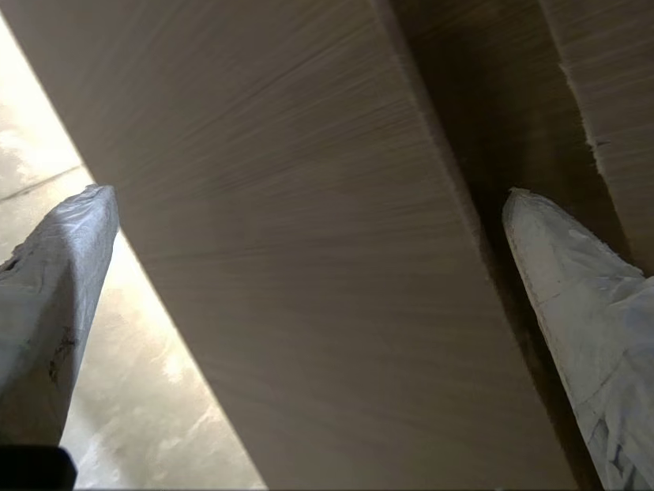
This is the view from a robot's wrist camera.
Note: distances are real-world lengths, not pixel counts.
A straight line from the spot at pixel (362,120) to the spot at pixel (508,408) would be 8.8 cm long.
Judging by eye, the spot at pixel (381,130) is 13.8 cm from the camera.
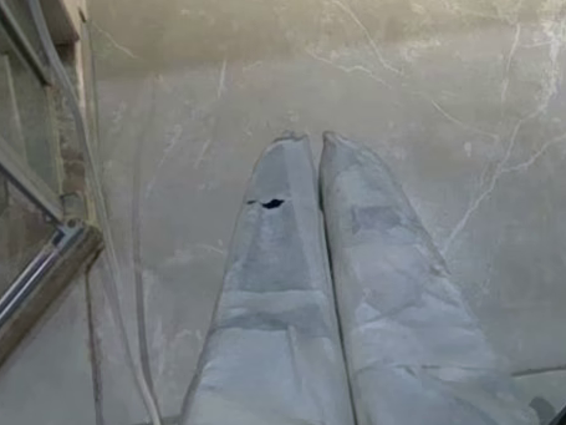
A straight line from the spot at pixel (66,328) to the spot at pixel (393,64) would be 39.2 cm long.
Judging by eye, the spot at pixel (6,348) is 66.8 cm from the camera.
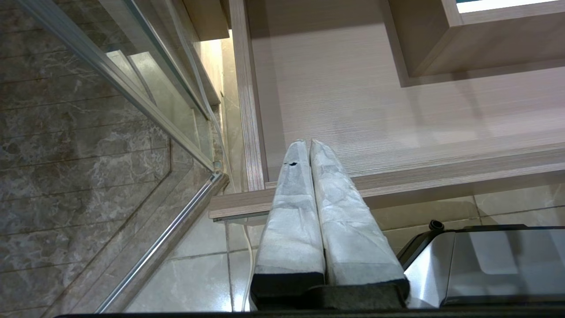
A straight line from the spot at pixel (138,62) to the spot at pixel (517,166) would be 39.5 cm long.
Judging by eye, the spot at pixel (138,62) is 34.2 cm from the camera.
